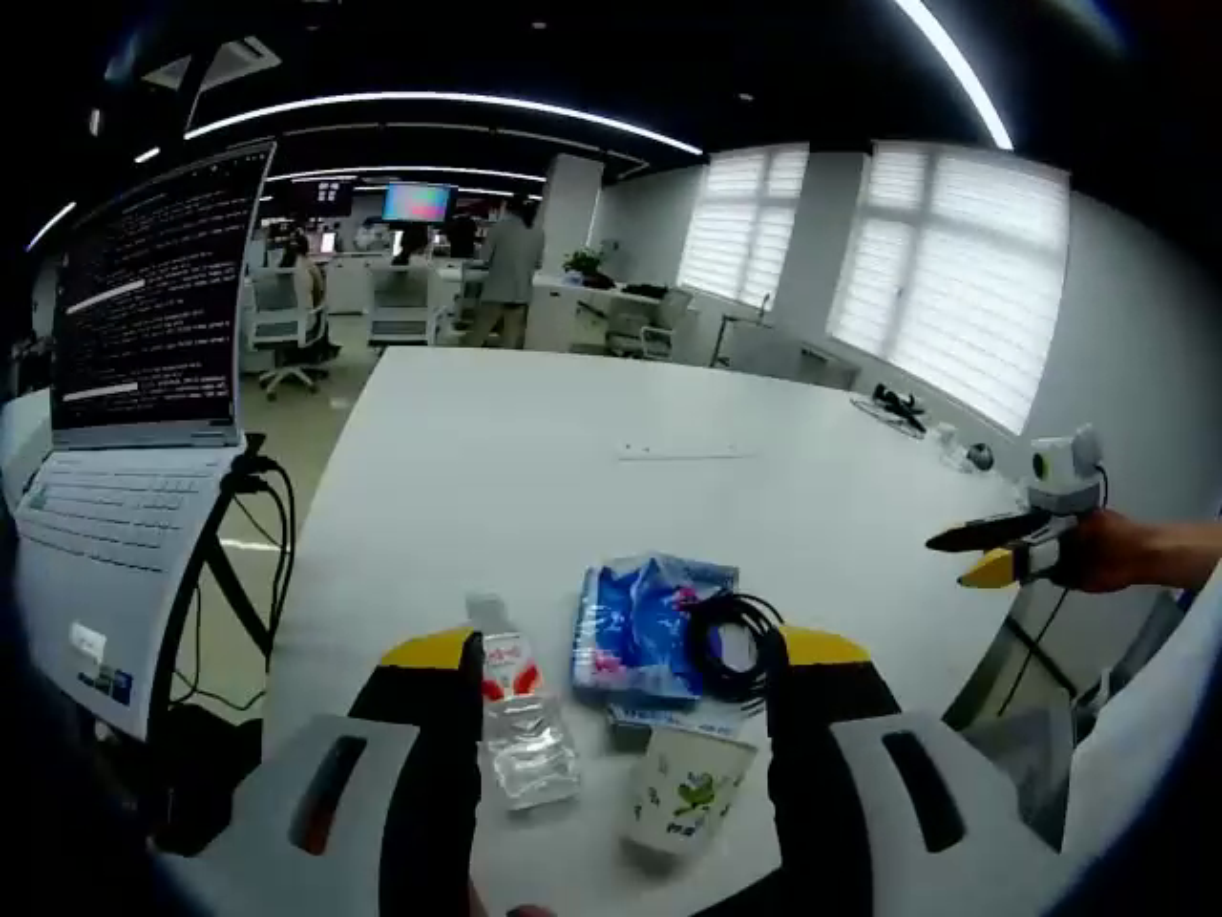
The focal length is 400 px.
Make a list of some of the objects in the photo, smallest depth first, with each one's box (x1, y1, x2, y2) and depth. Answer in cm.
- clear plastic bottle: [466, 594, 580, 810]; 20.6 cm
- black cable coil: [685, 592, 785, 714]; 29.4 cm
- blue tissue pack: [573, 552, 737, 699]; 31.4 cm
- white office chair: [369, 266, 437, 348]; 219.7 cm
- computer monitor: [382, 183, 453, 224]; 241.0 cm
- white office chair: [454, 260, 487, 323]; 276.5 cm
- white office chair: [640, 288, 693, 361]; 340.2 cm
- green potted plant: [561, 248, 601, 283]; 362.7 cm
- white office chair: [605, 298, 659, 357]; 362.8 cm

